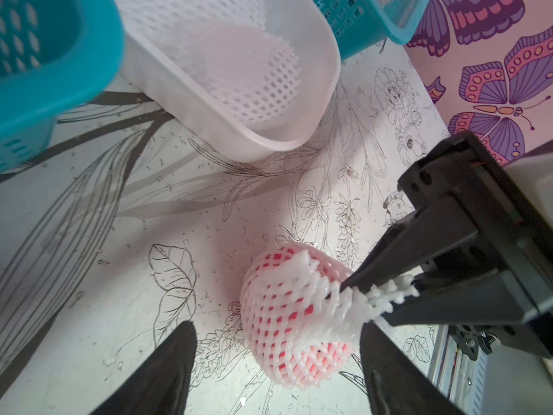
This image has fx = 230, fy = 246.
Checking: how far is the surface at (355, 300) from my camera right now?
Roughly 11.5 cm.
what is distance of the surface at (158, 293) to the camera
16.7 cm.
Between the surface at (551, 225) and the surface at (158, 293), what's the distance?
Approximately 22.5 cm.
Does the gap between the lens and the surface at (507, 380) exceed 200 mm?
Yes
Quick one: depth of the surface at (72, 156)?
That's 15.6 cm.
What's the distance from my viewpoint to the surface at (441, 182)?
Roughly 11.4 cm.
